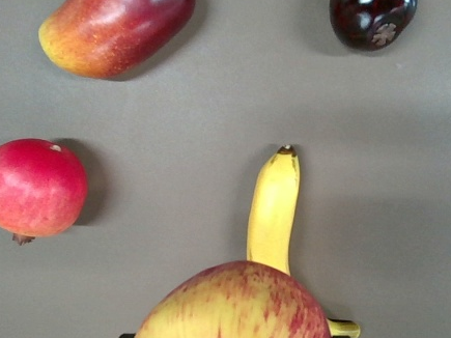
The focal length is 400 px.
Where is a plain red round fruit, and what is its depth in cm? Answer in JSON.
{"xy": [34, 179], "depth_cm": 29.5}
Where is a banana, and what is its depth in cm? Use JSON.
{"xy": [279, 177], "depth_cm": 32.1}
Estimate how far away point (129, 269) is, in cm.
38.5
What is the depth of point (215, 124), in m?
0.347
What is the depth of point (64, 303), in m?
0.398
